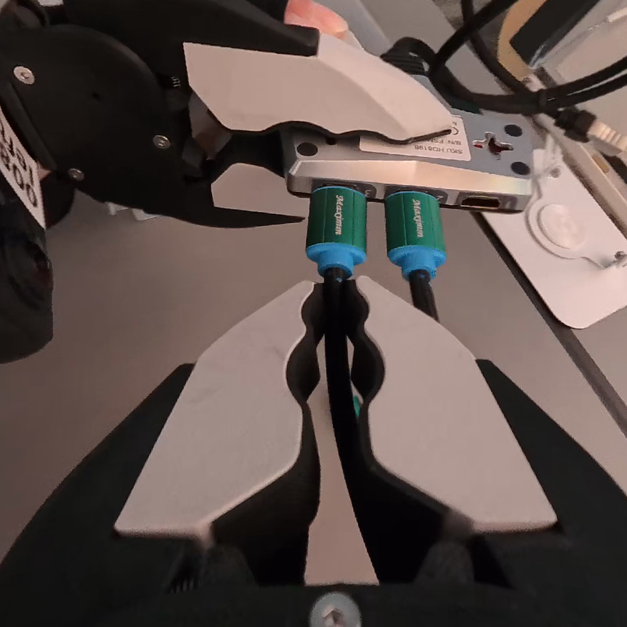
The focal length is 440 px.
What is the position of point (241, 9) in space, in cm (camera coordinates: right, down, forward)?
(-1.9, -8.7, 12.8)

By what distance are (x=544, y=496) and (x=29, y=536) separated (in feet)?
0.250

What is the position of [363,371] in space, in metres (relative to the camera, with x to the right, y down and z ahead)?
(0.013, 0.014, 0.104)

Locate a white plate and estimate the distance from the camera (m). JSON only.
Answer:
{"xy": [572, 244], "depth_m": 0.489}

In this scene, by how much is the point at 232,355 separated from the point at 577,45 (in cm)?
42.6

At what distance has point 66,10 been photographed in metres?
0.131

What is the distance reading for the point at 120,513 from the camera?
68 mm

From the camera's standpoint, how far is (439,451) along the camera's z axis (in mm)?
73

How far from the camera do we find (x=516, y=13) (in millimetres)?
394

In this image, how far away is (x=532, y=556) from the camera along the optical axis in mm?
58

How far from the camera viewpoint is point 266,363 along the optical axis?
96mm

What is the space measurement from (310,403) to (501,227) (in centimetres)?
30.3

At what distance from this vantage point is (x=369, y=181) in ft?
0.502

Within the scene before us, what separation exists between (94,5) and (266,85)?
50 mm

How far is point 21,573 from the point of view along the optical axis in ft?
0.201

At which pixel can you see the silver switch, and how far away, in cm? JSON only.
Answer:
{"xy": [413, 153], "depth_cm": 15.3}
